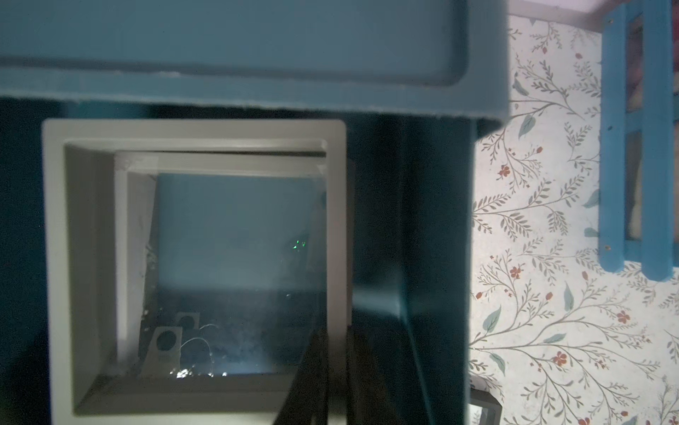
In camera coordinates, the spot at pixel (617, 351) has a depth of 11 in.
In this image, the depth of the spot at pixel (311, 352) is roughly 3 in.
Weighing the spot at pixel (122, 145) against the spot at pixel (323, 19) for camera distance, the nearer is the spot at pixel (323, 19).
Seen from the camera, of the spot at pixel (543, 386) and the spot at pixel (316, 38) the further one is the spot at pixel (543, 386).
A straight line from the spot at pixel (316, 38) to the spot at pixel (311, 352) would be 3 in long.
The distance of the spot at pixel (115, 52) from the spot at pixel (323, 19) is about 2 in.
